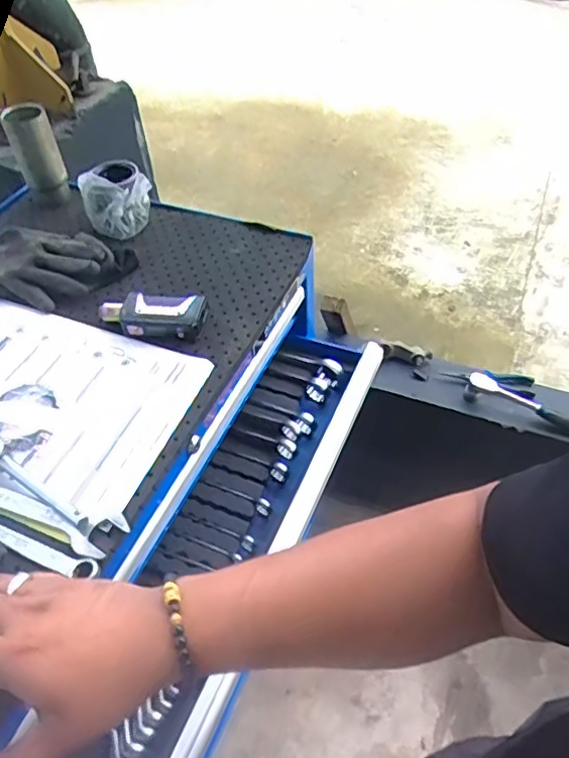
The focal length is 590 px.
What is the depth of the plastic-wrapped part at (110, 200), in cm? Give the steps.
Endpoints: (115, 160), (115, 240)
Real size ≈ 11.0 cm
Size in pixels = 240 - 160 = 80 px
Depth = focal length × real size / size in pixels = 590 × 11.0 / 80 = 81.1 cm
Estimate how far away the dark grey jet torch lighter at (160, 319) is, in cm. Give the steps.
Endpoints: (98, 314), (205, 319)
Real size ≈ 12.4 cm
Size in pixels = √((205 - 98)² + (319 - 314)²) = 107 px
Depth = focal length × real size / size in pixels = 590 × 12.4 / 107 = 68.4 cm
